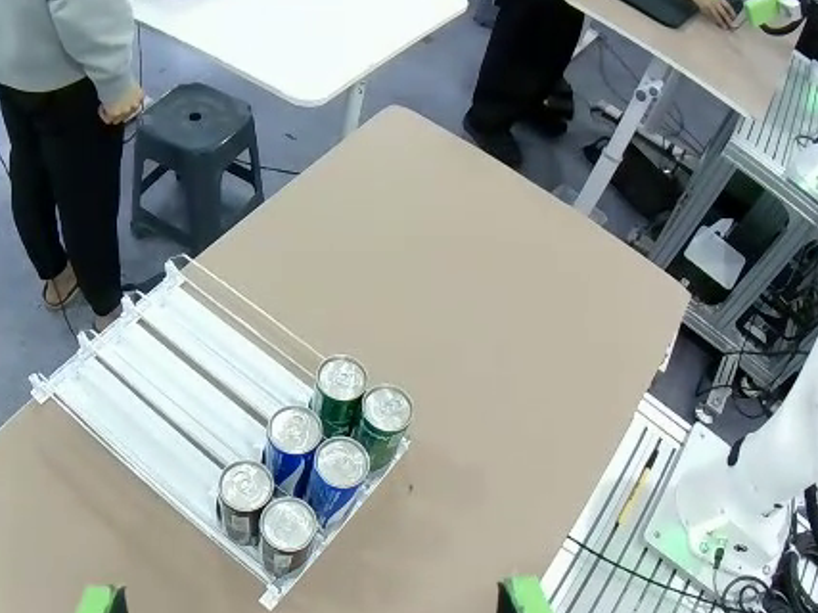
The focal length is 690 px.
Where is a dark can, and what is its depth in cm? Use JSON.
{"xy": [246, 483], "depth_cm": 63.2}
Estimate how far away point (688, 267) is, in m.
2.006
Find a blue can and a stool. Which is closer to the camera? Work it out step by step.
Blue can: pixel (294, 435), depth ≈ 64.2 cm
Stool: pixel (194, 133), depth ≈ 169.9 cm
Comparison: 64.2 < 169.9
Closer: blue can
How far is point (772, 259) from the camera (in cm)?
167.7
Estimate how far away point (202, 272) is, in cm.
89.6
